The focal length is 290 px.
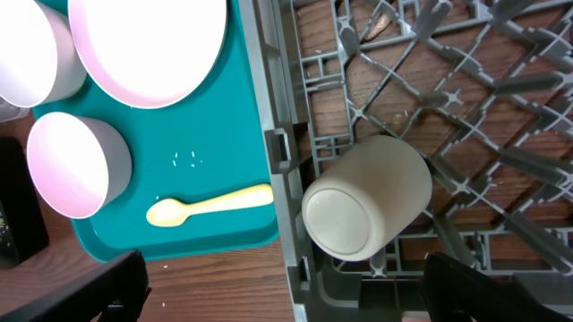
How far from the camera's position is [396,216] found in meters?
0.173

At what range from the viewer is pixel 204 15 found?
0.283 meters

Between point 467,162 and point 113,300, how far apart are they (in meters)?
0.267

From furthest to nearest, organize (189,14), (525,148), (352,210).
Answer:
(189,14)
(525,148)
(352,210)

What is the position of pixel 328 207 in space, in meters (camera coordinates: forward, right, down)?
(0.177, 0.027, 0.030)

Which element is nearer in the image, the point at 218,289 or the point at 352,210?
the point at 352,210

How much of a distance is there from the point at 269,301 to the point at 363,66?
27.3 cm

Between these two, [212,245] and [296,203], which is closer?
[296,203]

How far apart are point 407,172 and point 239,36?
0.200m

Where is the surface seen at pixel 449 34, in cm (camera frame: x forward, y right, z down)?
(22.9, 13.2, -10.0)

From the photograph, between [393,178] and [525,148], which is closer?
[393,178]

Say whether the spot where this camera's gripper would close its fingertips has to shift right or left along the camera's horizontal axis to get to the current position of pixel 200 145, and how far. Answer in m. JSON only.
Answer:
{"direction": "left", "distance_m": 0.090}

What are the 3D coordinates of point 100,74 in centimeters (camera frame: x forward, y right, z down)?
(31.9, -20.3, -9.4)

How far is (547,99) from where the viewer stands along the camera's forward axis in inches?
8.58

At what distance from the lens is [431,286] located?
90 mm

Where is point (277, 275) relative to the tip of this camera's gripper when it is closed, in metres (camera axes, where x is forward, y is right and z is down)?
(0.230, -0.007, 0.096)

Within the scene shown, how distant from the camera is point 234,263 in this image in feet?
1.111

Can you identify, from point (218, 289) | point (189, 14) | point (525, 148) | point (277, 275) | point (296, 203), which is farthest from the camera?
point (218, 289)

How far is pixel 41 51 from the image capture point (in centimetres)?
35.2

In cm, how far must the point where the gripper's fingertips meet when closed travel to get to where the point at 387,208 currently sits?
9.2

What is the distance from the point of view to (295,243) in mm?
201

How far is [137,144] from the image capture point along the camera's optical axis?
341mm

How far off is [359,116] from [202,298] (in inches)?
11.44

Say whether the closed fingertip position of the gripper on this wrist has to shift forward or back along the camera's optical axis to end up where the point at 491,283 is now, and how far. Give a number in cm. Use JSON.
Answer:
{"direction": "back", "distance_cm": 2.5}

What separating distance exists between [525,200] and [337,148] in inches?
6.06

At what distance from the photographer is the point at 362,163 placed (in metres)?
0.192

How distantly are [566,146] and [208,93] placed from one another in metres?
0.315
